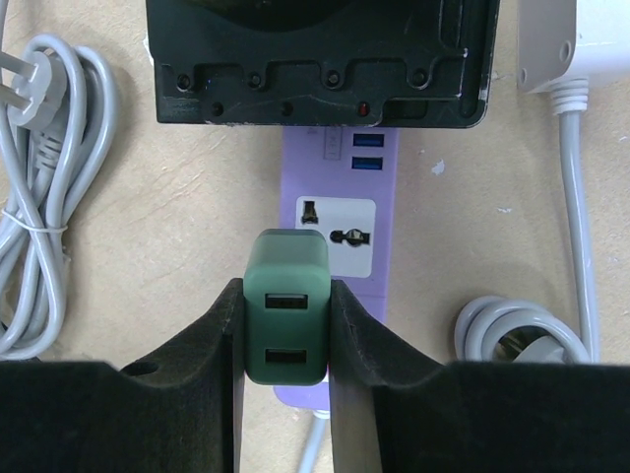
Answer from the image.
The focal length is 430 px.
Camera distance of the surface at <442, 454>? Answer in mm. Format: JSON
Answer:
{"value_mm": 40}
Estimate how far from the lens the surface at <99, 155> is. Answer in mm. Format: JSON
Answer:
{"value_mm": 206}
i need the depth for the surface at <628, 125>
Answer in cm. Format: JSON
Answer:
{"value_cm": 19.9}
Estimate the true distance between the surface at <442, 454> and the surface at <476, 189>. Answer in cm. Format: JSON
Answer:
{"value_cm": 18.5}
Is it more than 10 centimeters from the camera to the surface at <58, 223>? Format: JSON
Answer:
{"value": true}
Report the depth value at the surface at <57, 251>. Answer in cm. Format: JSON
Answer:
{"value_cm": 21.4}
